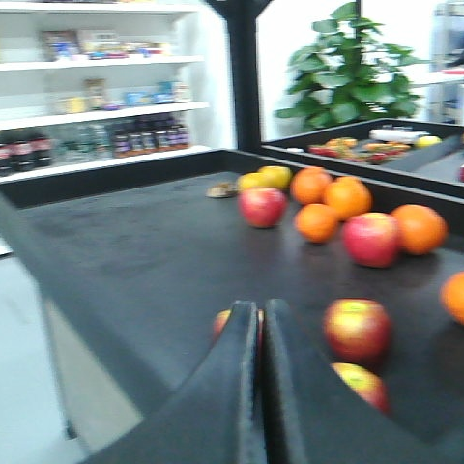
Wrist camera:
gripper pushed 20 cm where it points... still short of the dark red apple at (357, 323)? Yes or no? Yes.
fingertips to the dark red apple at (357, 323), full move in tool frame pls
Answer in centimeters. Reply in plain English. Using the gripper's own axes, the move from the fingertips to the dark red apple at (357, 323) is 11.2 cm to the right, 22.7 cm down and 34.8 cm forward.
